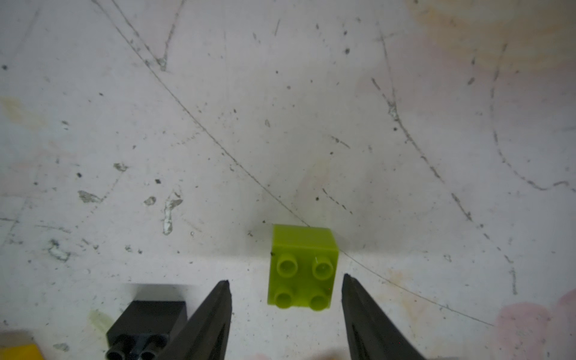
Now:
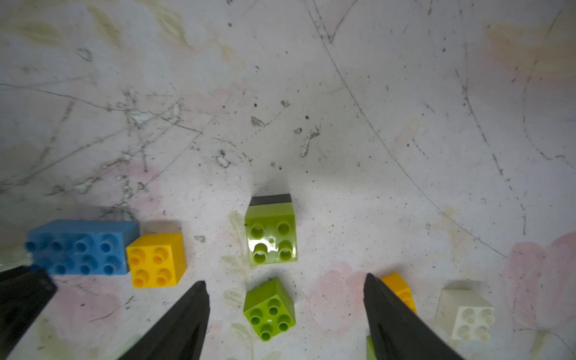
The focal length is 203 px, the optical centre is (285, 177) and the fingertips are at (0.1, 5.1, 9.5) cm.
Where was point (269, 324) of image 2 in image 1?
out of view
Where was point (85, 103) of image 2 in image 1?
out of view
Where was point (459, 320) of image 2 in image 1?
out of view
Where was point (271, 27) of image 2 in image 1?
[66, 60]
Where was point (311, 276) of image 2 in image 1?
out of view
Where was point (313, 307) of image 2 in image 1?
out of view
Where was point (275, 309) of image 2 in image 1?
out of view
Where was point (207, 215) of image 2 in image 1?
[61, 319]
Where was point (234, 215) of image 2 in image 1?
[96, 316]
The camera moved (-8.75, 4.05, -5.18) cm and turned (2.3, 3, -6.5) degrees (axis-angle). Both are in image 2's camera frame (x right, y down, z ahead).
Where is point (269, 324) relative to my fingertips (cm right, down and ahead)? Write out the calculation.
Same point in image 1: out of view, so can't triangulate
Depth ≈ 16.3 cm
Right of the camera ≈ -1.3 cm
Down from the camera ≈ 11.0 cm
Offset = (right, down, depth) - fingertips = (-1.3, 11.0, 16.3) - (0.1, 5.1, 9.5) = (-1.4, 5.9, 6.8) cm
Between the fingers? no
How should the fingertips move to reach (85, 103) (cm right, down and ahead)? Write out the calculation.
Same point in image 1: out of view, so can't triangulate
Depth ≈ 14.3 cm
Right of the camera ≈ -14.2 cm
Down from the camera ≈ -4.9 cm
Offset = (right, down, depth) - fingertips = (-14.2, -4.9, 14.3) - (0.1, 5.1, 9.5) = (-14.3, -10.0, 4.8) cm
Between the fingers? no
